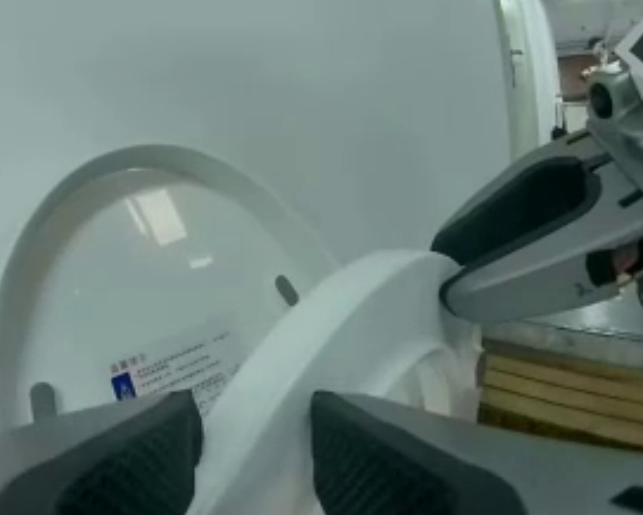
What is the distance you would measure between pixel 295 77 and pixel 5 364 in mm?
519

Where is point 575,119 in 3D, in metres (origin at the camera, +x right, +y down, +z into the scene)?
(3.534, -1.750, 4.322)

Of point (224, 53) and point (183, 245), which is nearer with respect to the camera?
point (183, 245)

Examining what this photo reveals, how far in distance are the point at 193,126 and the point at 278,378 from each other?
364 millimetres

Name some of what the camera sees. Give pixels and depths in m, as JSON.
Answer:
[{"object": "seat", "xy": [347, 316], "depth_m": 0.120}]

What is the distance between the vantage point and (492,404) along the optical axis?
102.7cm

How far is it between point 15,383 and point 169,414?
235 millimetres

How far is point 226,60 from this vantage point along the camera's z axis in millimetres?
409

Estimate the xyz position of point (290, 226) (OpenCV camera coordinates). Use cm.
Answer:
(-3.3, -3.3, 38.9)

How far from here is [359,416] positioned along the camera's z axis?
9.0 centimetres

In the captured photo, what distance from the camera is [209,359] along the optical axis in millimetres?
346

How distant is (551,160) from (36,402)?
1.275 feet

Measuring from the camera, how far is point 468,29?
4.038 feet

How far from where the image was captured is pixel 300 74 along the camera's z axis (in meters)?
0.52

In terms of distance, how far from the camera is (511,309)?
16.0 cm

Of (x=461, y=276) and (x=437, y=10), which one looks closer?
(x=461, y=276)

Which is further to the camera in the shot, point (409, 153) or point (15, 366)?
point (409, 153)

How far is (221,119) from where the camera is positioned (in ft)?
1.36
